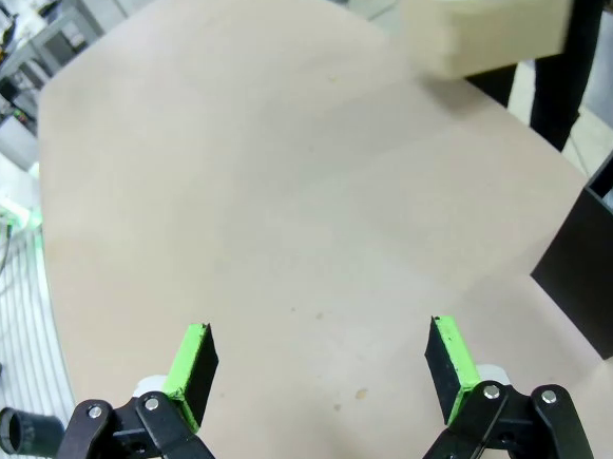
**Based on this photo, what's the distance between pixel [530, 330] and pixel [225, 148] in cm? Tell me briefly.**
Straight-line distance, pixel [530, 330] to pixel [225, 148]: 39.7 cm.

**Based on this photo, what's the distance between pixel [205, 271] and pixel [61, 112] in cm? Tell me briefly.**
Straight-line distance, pixel [205, 271] to pixel [61, 112]: 57.1 cm.

**Based on this photo, what's the distance between pixel [281, 208] and pixel [50, 99] in cm? Tell me briefly.**
Straight-line distance, pixel [281, 208] to pixel [50, 99]: 71.4 cm.

**is pixel [281, 208] closer than 20 cm to the camera
Reply YES or NO.**
NO

**How far is pixel [61, 112] from where the picture was taken in cm? Use a full sentence.**
Pixel [61, 112] sits 66.9 cm from the camera.

**quick check: pixel [225, 148] or pixel [205, 271] closer to cam? Use a full sentence.**
Looking at pixel [225, 148] and pixel [205, 271], what sits nearer the lens is pixel [205, 271].

**Which is the more distant of pixel [50, 99] and pixel [370, 233]? Use a full sentence.**
Of the pair pixel [50, 99] and pixel [370, 233], the one farther out is pixel [50, 99].

